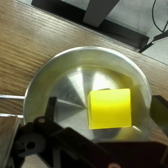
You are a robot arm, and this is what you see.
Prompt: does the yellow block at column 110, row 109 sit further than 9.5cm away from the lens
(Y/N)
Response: Y

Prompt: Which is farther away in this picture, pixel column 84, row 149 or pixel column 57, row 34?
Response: pixel column 57, row 34

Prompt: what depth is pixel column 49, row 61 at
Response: approximately 17.2cm

